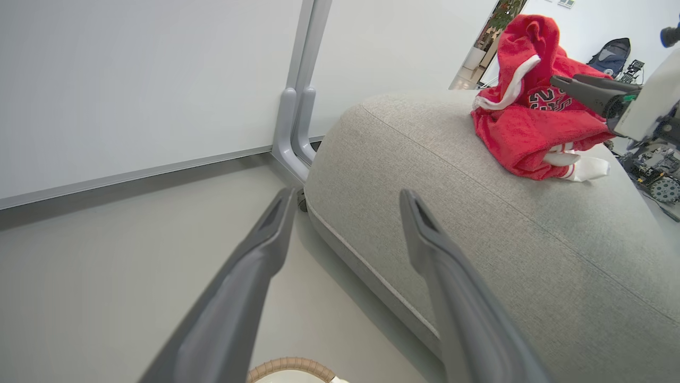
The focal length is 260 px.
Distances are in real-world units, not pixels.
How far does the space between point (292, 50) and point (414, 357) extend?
64.7cm

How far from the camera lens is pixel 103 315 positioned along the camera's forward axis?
1.148 feet

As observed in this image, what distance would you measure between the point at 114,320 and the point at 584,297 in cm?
58.9

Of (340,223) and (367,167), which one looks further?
(340,223)

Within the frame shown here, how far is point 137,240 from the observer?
0.450 metres

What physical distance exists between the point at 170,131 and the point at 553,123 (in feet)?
1.948

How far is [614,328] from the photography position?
0.820ft

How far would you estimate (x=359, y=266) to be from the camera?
455 mm

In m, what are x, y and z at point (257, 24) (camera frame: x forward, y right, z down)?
(0.470, -0.150, -0.291)

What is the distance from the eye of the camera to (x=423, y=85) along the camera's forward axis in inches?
43.16

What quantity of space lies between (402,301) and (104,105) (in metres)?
0.543

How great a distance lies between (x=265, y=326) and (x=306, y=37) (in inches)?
22.70

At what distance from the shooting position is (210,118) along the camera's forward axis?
516 mm

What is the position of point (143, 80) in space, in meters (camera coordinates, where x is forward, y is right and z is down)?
(0.394, -0.305, -0.161)

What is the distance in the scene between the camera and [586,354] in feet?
0.859

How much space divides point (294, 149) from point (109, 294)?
494 millimetres

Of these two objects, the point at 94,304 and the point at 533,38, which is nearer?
the point at 533,38

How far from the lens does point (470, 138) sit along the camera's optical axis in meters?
0.373

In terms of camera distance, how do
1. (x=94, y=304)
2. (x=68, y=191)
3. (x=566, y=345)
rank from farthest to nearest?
(x=68, y=191) > (x=94, y=304) > (x=566, y=345)

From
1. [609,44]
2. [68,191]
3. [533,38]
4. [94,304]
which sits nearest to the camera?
[533,38]

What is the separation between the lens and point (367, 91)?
0.844m

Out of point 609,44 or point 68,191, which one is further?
point 609,44

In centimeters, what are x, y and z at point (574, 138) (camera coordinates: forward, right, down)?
(29.0, 27.0, -5.2)
